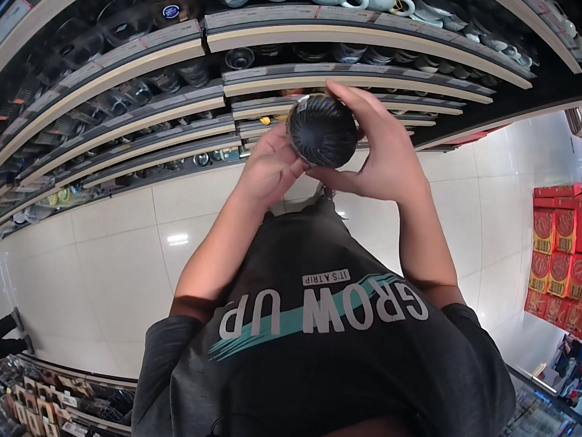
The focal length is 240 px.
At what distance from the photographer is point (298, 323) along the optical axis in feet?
0.694

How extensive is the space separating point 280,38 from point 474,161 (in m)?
1.906

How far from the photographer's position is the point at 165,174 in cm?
118.1

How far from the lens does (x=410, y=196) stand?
0.826 ft

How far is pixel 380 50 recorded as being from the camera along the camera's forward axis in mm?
436

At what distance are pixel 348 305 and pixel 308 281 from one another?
0.056 meters

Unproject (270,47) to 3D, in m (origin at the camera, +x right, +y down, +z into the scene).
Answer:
(-0.045, -0.361, 0.418)

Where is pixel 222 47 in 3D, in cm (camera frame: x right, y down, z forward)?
(-11.4, -28.4, 31.6)

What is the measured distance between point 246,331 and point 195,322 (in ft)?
0.376

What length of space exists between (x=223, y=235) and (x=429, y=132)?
114.0 cm

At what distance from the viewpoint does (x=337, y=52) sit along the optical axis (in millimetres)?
453

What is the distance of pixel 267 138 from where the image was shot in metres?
0.307

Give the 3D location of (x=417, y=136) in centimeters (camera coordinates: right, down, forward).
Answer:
(66.7, -44.2, 111.0)

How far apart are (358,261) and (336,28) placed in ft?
1.182

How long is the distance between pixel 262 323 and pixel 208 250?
0.176 meters

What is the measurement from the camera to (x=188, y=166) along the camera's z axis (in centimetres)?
119.4

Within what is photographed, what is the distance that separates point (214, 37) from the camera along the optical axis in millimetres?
289

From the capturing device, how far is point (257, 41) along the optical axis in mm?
323
